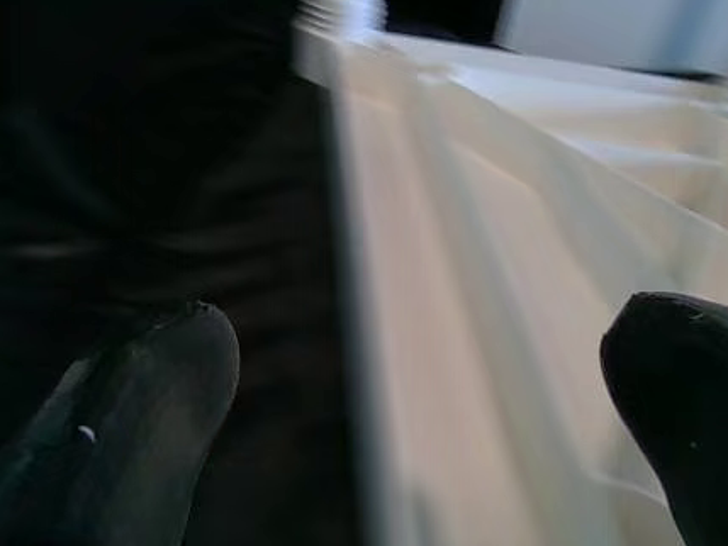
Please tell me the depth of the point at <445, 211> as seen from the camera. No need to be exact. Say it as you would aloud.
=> Twelve inches
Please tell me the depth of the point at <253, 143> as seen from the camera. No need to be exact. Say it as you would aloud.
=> Fourteen inches
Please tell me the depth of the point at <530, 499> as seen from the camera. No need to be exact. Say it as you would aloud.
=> Seven inches
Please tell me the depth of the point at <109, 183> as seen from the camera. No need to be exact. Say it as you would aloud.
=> Twelve inches
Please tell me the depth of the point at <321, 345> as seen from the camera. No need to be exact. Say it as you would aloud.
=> Nine inches
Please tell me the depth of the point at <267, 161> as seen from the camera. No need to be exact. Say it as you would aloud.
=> Fourteen inches
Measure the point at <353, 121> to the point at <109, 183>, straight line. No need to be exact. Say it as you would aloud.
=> Five inches
